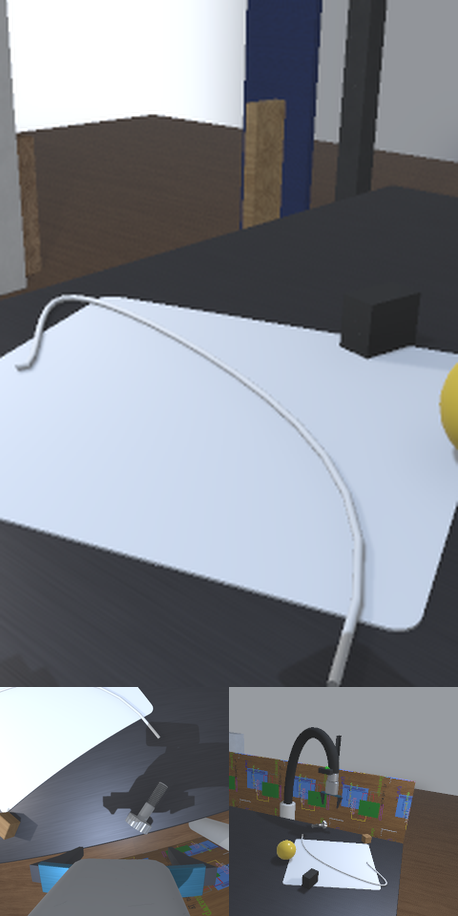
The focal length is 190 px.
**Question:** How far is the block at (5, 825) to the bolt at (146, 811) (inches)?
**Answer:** 9.2 inches.

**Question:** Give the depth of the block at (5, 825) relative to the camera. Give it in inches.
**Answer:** 11.0 inches.

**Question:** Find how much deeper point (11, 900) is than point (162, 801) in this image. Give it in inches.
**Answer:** 32.8 inches.

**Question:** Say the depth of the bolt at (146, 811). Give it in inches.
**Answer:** 10.2 inches.

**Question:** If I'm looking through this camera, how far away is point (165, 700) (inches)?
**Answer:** 10.9 inches.

